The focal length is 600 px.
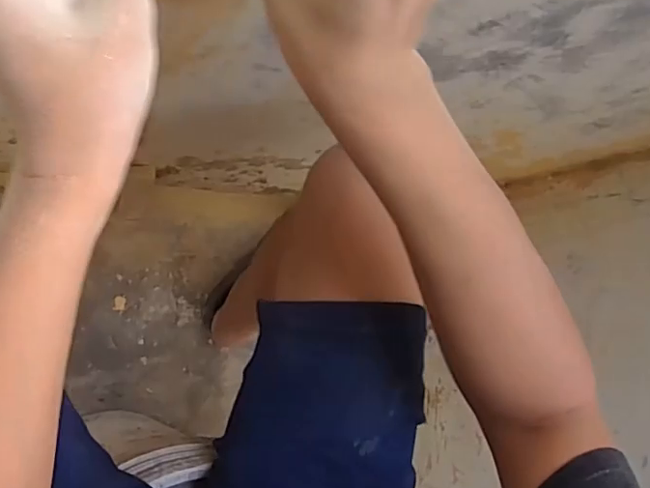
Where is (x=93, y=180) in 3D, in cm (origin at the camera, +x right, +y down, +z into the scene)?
(-9.2, -2.6, 22.6)

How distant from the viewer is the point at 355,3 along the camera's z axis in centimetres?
21.4

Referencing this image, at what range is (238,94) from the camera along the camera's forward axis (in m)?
0.52

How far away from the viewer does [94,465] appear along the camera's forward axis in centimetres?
39.1

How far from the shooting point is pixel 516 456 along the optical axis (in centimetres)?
34.5

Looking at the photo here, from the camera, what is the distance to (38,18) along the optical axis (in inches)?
7.26

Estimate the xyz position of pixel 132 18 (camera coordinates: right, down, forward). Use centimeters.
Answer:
(-7.0, -8.8, 21.0)

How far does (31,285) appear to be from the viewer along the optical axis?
8.84 inches

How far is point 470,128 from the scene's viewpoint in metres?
0.59

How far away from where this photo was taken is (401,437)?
45.6 cm

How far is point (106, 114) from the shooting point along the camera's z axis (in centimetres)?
21.6
